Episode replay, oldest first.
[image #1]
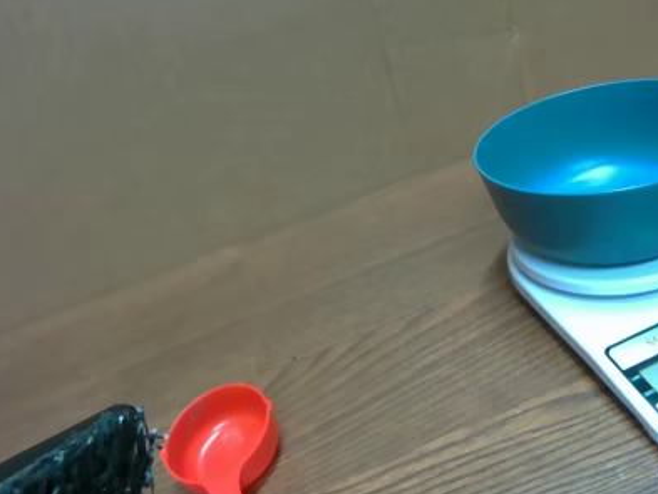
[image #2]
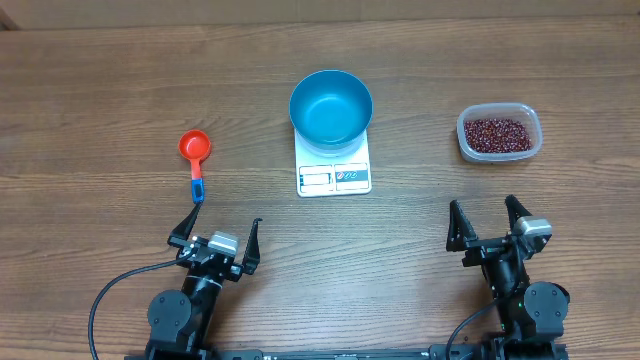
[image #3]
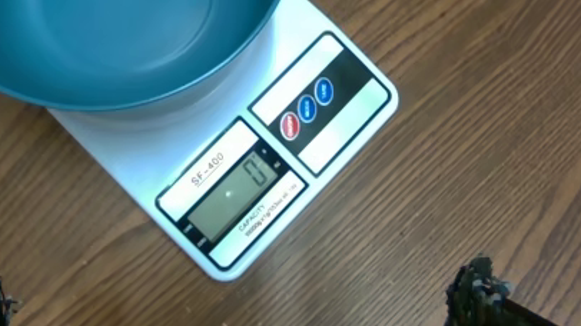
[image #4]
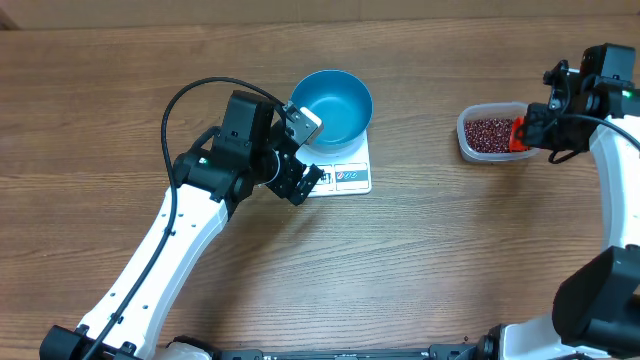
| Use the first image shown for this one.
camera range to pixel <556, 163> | 40 cm |
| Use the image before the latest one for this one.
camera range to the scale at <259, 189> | 26 cm |
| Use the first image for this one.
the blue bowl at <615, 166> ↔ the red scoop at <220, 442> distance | 34 cm |
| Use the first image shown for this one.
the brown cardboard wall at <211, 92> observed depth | 57 cm |
